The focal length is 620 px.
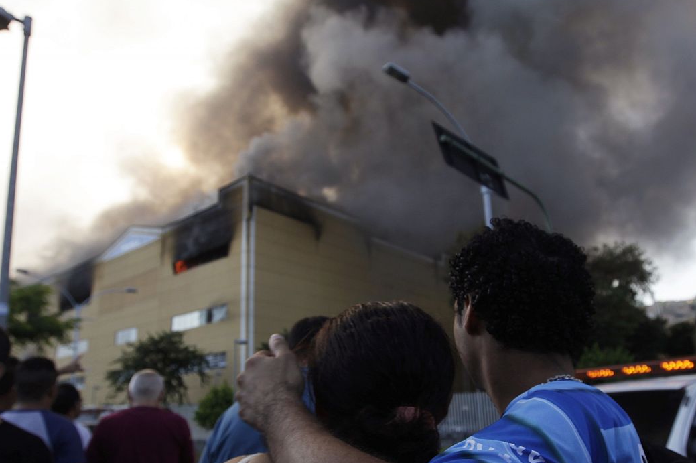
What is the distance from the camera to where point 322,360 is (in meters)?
1.14

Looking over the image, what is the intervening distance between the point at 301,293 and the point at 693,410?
1501 inches

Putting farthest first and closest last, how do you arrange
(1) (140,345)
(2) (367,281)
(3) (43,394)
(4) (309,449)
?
(2) (367,281), (1) (140,345), (3) (43,394), (4) (309,449)

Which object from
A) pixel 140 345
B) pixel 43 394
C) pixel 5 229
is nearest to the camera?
pixel 43 394

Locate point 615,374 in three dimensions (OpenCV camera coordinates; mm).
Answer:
(1698, 912, 3916)

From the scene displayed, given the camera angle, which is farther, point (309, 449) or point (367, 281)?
point (367, 281)

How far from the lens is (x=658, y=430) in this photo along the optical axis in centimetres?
383

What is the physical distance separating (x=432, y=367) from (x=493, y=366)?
21 cm

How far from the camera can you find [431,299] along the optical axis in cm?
5105

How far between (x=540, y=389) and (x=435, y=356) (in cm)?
20

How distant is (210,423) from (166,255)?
17.7 meters

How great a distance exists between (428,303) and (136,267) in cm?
2279

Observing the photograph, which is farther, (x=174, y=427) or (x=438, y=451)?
(x=174, y=427)

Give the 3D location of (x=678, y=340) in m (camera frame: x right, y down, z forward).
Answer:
(22.15, 7.30, 41.43)

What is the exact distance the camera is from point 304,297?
41.4 metres

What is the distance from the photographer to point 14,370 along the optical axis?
3.96 metres

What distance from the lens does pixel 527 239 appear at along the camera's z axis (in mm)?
1289

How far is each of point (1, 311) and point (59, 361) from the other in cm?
5141

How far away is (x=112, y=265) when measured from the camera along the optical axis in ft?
162

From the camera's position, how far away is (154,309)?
4351 cm

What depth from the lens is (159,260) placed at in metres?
44.9

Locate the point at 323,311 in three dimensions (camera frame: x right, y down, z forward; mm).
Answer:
(-1646, 5478, 42383)

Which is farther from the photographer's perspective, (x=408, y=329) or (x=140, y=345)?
(x=140, y=345)
